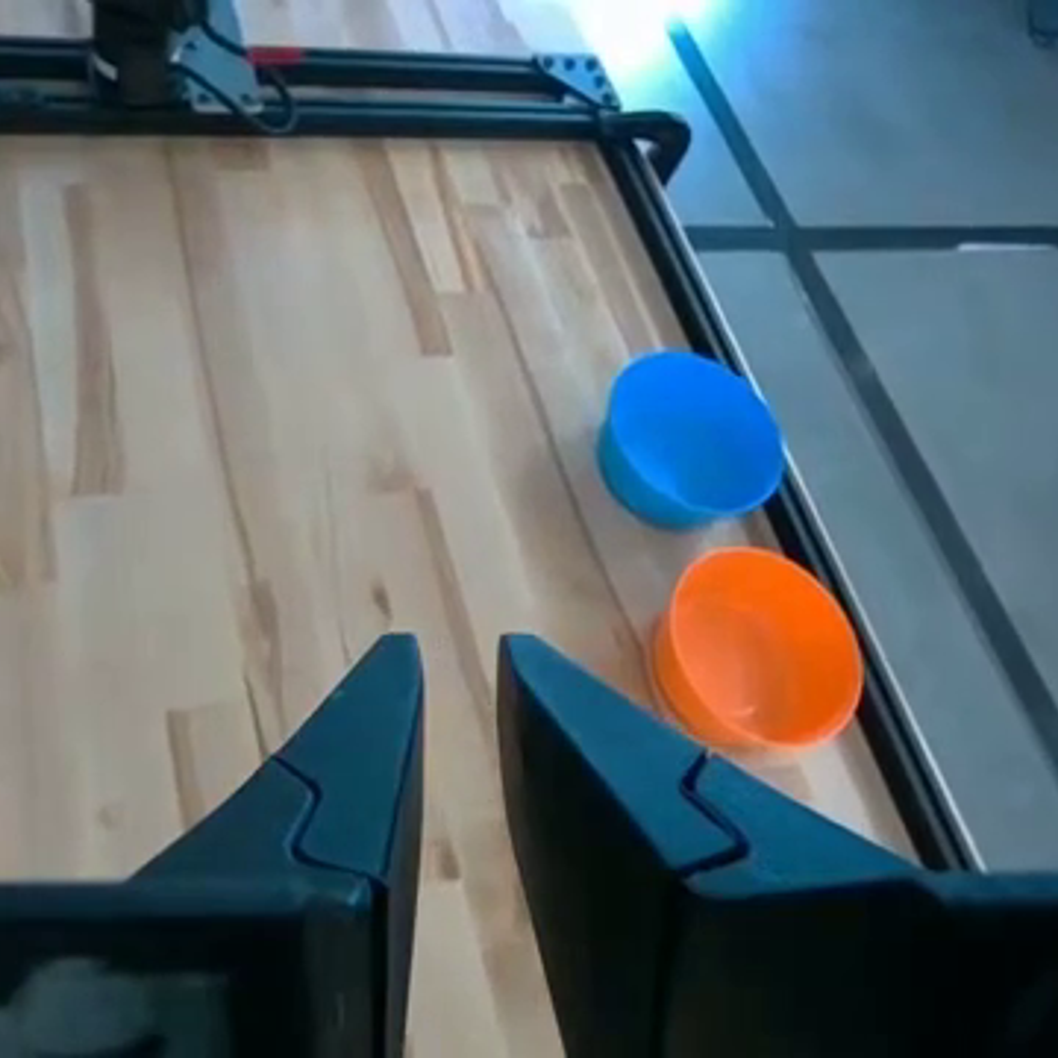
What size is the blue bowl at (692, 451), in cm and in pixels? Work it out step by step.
Real span ≈ 11.2 cm
Opposite edges: (657, 352), (712, 517)
Span in the image = √((712 - 657)² + (517 - 352)²) = 174 px
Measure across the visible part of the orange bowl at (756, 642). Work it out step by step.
Real span ≈ 12.3 cm
Opposite edges: (653, 648), (856, 648)
Span in the image = 856 - 653 = 203 px
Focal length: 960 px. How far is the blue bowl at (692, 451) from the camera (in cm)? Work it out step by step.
Depth = focal length · real span / span in the image = 960 · 11.2 / 174 = 61.8 cm
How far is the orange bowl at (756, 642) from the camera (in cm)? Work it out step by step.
Depth = focal length · real span / span in the image = 960 · 12.3 / 203 = 58.2 cm
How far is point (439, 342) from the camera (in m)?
0.65
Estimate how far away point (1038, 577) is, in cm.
189.7
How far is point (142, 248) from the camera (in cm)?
62.4
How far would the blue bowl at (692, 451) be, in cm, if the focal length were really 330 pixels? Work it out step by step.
Depth = focal length · real span / span in the image = 330 · 11.2 / 174 = 21.2 cm
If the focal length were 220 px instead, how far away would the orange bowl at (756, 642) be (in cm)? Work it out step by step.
Depth = focal length · real span / span in the image = 220 · 12.3 / 203 = 13.3 cm
